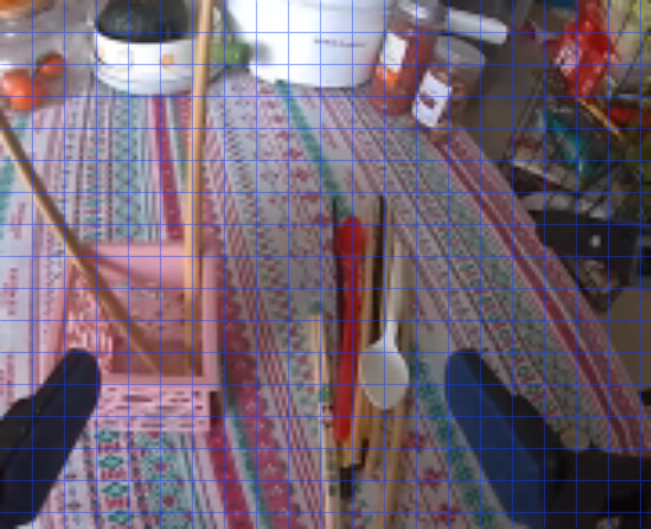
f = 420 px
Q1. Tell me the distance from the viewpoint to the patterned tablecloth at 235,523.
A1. roughly 210mm

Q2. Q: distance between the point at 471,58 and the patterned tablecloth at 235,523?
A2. roughly 459mm

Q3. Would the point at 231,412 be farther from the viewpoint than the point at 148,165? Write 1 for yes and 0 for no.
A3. 0

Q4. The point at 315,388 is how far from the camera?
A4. roughly 274mm

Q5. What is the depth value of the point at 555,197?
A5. roughly 555mm

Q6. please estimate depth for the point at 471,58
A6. roughly 389mm

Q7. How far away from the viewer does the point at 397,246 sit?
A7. roughly 363mm

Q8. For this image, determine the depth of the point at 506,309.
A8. roughly 351mm

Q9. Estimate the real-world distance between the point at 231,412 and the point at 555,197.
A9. roughly 540mm

